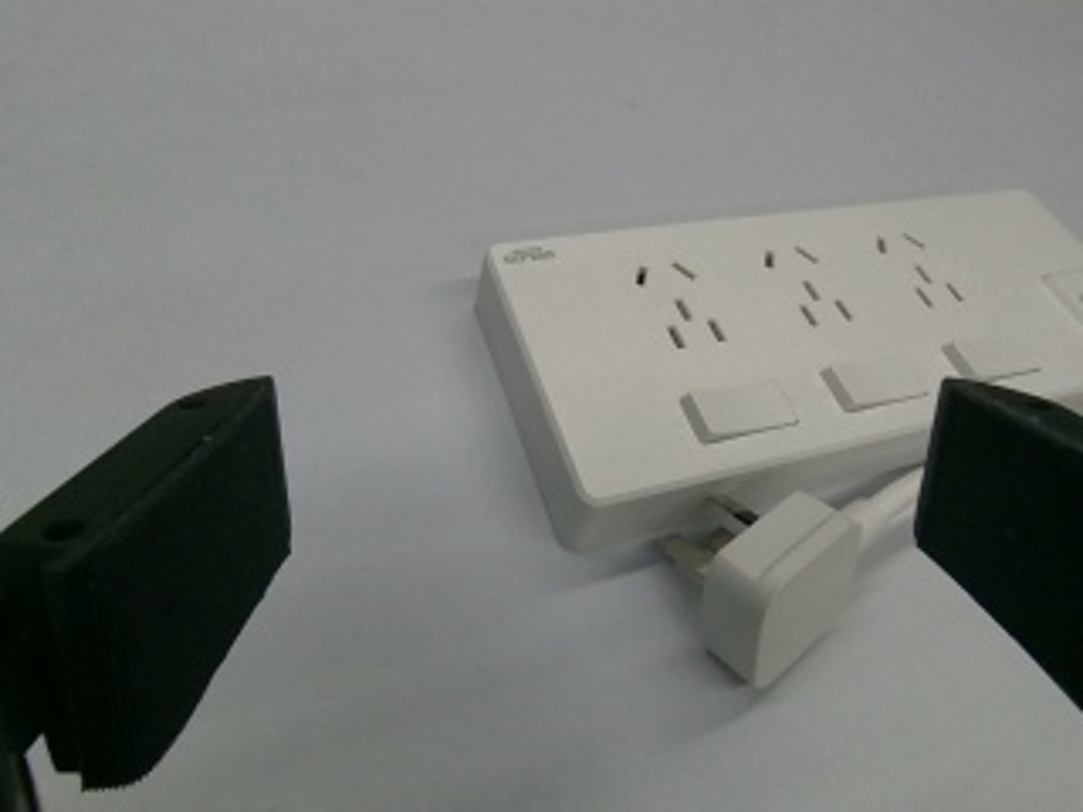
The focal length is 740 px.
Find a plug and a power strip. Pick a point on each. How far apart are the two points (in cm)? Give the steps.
Plug: at (773, 566), depth ≈ 15.4 cm
Power strip: at (725, 353), depth ≈ 20.1 cm
Gap across the image ≈ 4.8 cm
Depth gap = 20.1 - 15.4 = 4.7 cm
Straight-line distance = √(gap across the image² + depth gap²) = √(4.8² + 4.7²) = 6.7 cm
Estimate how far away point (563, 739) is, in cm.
16.1
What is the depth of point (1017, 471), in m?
0.084
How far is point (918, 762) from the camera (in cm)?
17.1
